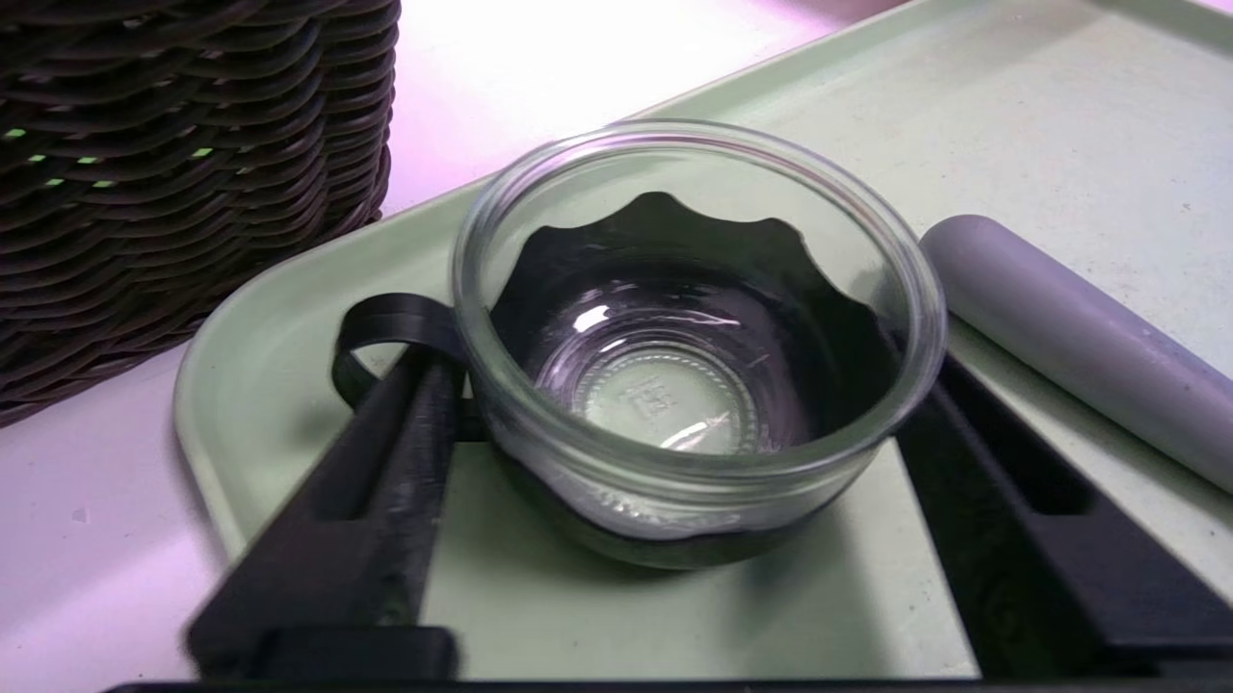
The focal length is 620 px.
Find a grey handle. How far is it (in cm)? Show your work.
Position in the image: (1068, 346)
Opposite edges: (1062, 387), (1118, 303)
Apparent size = sqrt((1118 - 1062)**2 + (387 - 303)**2) = 101 px
True size ~ 2.2 cm
Depth = focal length * true size / apparent size = 620 * 2.2 / 101 = 13.5 cm
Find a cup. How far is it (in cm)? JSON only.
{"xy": [694, 326], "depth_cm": 13.4}
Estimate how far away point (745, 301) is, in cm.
12.9
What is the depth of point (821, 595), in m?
0.120
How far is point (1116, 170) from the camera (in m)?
0.202
